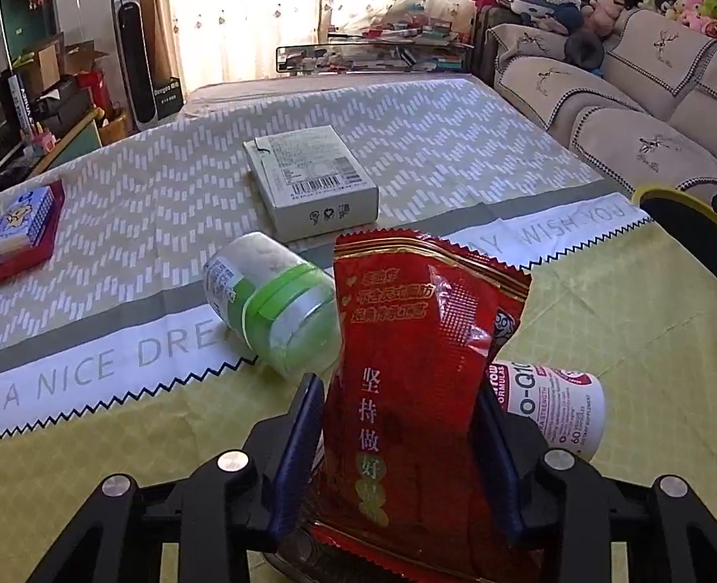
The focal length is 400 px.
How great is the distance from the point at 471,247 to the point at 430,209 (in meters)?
0.050

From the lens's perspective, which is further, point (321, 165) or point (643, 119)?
point (643, 119)

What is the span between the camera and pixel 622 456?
0.538ft

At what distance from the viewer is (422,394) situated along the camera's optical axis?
101 millimetres

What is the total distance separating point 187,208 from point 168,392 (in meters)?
0.167

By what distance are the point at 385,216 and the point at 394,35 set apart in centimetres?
249.9

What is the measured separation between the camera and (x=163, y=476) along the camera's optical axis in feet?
0.526

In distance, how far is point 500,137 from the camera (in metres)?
0.399

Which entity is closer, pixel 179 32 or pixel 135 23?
pixel 135 23

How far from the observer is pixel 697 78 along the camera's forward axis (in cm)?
114.5

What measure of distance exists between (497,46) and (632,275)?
7.523 feet

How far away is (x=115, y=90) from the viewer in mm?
1786

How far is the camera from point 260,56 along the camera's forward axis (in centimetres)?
235.4

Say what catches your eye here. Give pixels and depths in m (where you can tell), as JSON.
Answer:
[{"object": "red snack bag", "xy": [419, 406], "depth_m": 0.101}, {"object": "red tray", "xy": [34, 257]}, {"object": "box", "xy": [312, 181], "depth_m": 0.271}]

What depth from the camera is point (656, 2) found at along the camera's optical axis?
132.4 centimetres

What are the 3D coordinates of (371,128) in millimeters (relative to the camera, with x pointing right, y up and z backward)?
(12, 172, -400)

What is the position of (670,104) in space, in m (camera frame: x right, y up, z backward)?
(1.461, 0.895, -1.317)

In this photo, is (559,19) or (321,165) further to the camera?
(559,19)
